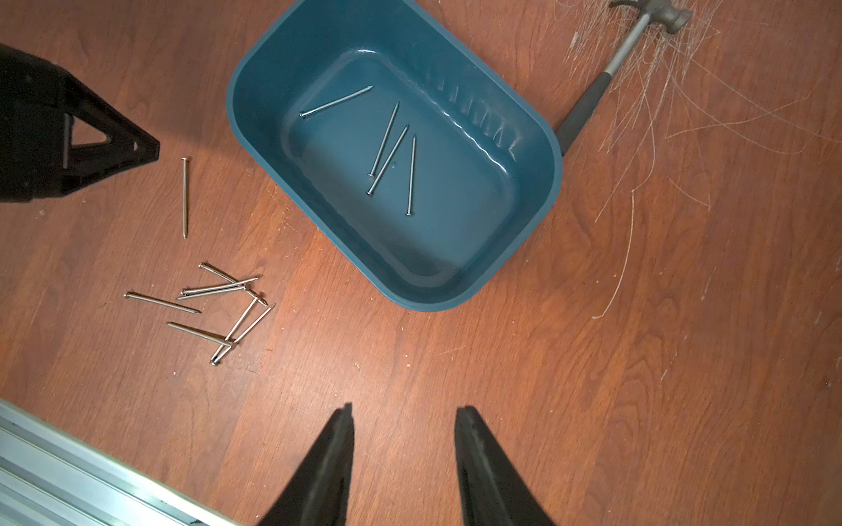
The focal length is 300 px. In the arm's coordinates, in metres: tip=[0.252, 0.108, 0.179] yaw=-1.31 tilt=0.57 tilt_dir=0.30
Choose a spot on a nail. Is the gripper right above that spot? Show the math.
Nail: pixel (305, 114)
Spot straight below the gripper: (417, 343)
Gap right in the image: about -0.107 m
Gap up in the image: about 0.199 m
Image right, in the arm's axes = (cos(yaw), sin(yaw)) = (cos(-1.31), sin(-1.31)) = (0.258, -0.966)
Image up, in the arm's axes = (-sin(yaw), cos(yaw)) = (0.966, 0.258)
Move = gap right * image right + gap up * image up = -0.107 * (0.258, -0.966) + 0.199 * (0.966, 0.258) = (0.165, 0.155) m
Target = tip + move = (0.252, 0.108) + (0.165, 0.155) = (0.417, 0.263) m
Length of the move = sqrt(0.165^2 + 0.155^2) = 0.226 m
Lined up (within 0.02 m)? 0.226 >= 0.02, so no
